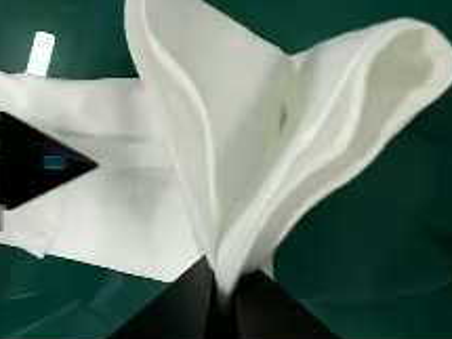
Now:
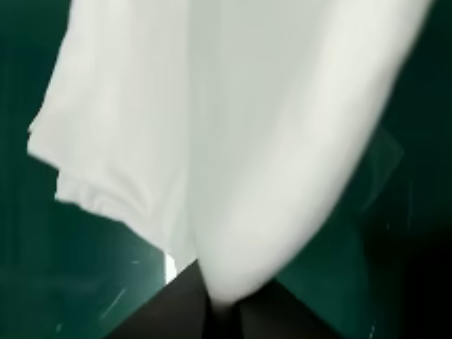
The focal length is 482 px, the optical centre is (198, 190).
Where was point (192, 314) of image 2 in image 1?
on the gripper
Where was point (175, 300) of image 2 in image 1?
on the gripper
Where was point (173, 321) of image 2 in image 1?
on the gripper
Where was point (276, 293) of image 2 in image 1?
on the gripper
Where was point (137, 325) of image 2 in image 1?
on the gripper
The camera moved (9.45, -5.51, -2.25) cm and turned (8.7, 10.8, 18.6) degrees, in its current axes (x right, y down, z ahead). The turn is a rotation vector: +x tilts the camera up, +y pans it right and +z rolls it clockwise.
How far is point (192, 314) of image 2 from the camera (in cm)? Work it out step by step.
Same point in image 1: it moves with the camera, so can't triangulate
Depth by eye: about 12.1 cm
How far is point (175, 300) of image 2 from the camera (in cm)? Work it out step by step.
Same point in image 1: it moves with the camera, so can't triangulate
Depth by eye: about 12.5 cm
